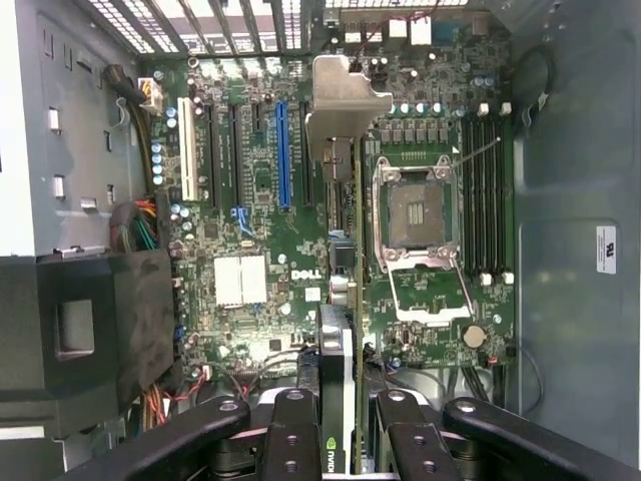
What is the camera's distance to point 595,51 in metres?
0.248

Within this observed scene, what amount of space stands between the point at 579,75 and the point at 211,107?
279 millimetres

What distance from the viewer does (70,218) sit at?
23.6 centimetres

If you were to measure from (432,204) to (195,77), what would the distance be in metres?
0.236

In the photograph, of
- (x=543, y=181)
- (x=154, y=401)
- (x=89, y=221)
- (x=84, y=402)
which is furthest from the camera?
(x=543, y=181)

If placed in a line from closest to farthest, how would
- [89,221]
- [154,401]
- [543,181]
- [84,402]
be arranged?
[84,402] → [89,221] → [154,401] → [543,181]

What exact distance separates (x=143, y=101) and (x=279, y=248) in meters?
0.159

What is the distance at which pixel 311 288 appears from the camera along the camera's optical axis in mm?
355

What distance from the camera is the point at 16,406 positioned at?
0.699ft

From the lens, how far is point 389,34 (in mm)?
319

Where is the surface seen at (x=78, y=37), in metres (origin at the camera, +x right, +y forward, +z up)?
(-0.156, 0.251, 0.134)

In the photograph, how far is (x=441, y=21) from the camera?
329mm

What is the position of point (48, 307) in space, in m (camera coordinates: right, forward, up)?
(-0.144, 0.207, -0.033)

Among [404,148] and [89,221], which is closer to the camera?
[89,221]

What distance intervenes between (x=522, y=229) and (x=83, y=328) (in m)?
0.344

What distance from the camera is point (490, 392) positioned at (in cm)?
38.3

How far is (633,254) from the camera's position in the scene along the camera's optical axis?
0.735 feet

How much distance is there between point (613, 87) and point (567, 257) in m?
0.117

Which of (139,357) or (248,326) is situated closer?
(139,357)

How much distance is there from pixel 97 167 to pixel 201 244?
0.350 feet

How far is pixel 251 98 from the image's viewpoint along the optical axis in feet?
1.130

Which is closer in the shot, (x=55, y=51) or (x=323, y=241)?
(x=55, y=51)

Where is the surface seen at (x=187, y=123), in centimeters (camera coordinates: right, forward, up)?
(-11.2, 33.3, 10.3)
